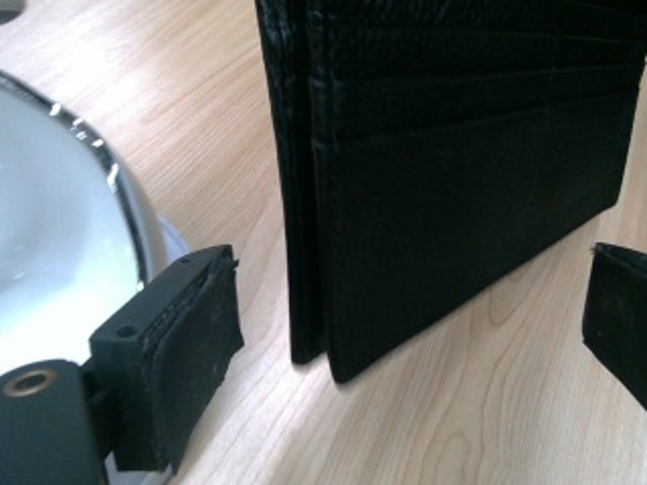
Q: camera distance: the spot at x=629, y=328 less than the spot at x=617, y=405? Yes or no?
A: Yes.
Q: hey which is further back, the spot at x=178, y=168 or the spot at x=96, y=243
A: spot at x=178, y=168
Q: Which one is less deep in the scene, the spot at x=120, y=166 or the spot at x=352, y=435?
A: spot at x=120, y=166
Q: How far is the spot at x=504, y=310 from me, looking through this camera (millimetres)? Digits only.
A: 206
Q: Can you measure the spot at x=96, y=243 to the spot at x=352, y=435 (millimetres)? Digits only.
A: 127
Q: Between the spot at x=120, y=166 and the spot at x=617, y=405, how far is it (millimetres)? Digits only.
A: 217
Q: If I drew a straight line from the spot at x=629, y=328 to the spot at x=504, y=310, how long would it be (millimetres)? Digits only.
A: 138
